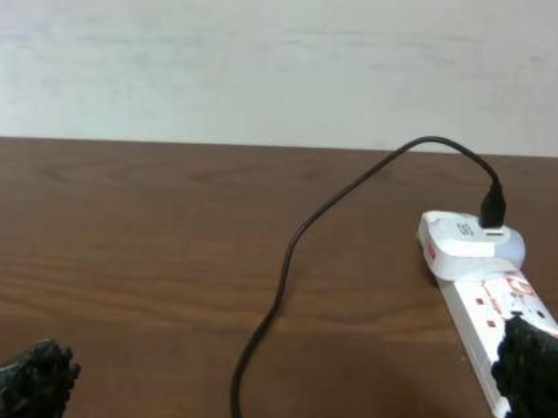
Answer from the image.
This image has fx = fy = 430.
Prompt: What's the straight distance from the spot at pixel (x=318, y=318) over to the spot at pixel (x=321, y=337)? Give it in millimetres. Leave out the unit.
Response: 19

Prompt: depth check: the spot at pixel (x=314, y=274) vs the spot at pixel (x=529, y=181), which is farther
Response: spot at pixel (x=529, y=181)

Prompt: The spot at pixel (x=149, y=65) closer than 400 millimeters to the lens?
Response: no

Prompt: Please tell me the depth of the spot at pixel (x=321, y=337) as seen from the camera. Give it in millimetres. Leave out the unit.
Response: 317

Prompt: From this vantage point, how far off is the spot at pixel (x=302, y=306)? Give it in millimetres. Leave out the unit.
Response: 344

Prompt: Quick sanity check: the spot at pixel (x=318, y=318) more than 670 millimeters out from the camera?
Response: no

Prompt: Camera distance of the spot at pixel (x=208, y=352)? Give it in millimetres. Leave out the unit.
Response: 303

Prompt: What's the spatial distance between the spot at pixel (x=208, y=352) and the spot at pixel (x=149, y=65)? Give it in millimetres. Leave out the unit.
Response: 423

